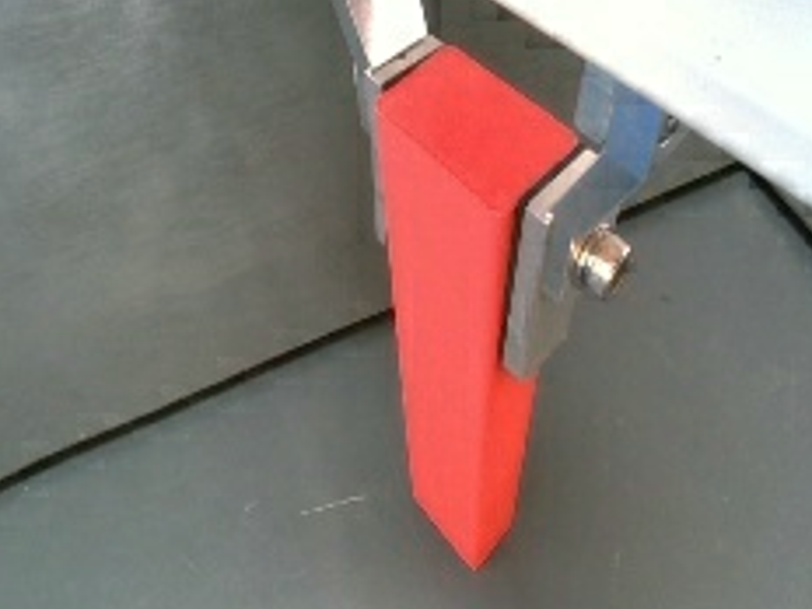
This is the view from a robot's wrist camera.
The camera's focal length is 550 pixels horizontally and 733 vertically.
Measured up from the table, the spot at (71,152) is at 3 inches.
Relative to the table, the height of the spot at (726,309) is 0 inches.
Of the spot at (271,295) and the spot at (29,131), the spot at (29,131) is higher.
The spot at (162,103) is 3 inches above the table.
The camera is 9 inches above the table.
